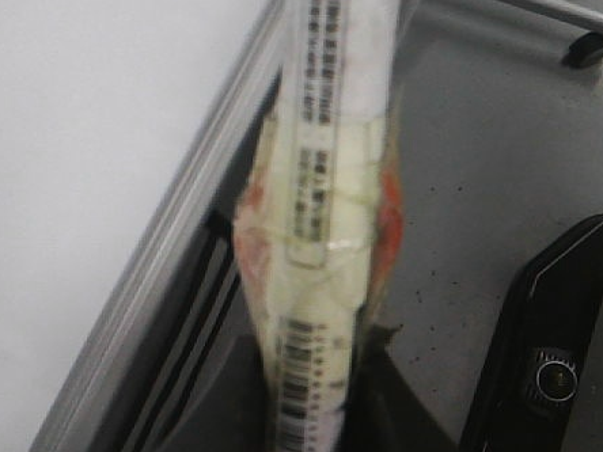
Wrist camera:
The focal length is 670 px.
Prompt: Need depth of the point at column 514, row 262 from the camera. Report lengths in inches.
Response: 42.1 in.

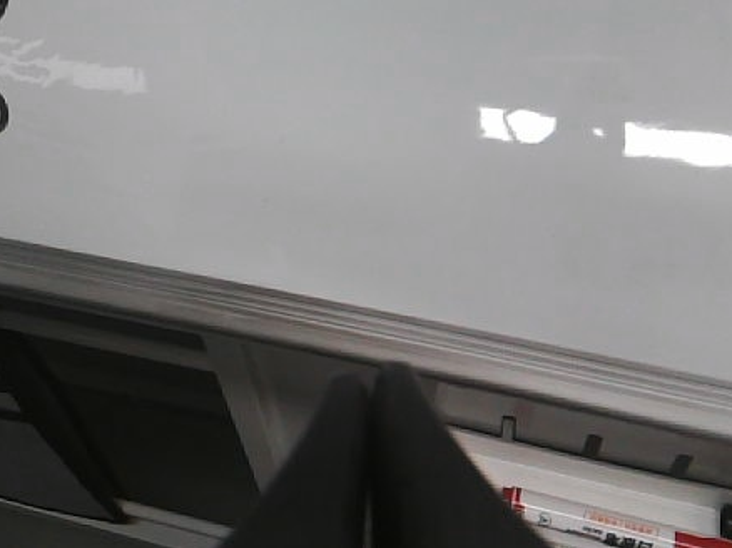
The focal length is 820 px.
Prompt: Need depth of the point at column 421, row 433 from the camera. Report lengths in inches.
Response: 3.7 in.

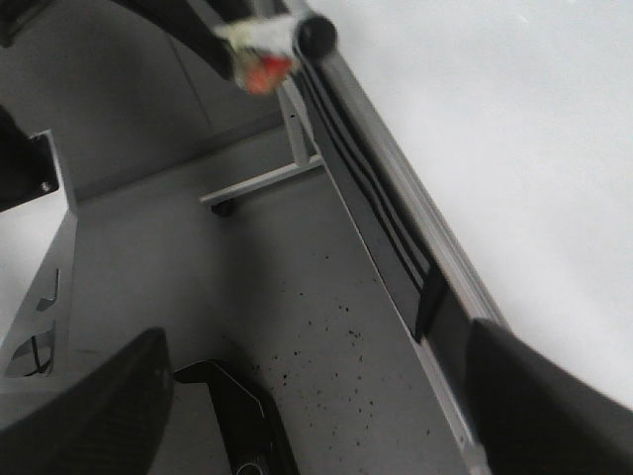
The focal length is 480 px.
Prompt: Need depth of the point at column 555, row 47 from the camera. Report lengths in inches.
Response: 10.0 in.

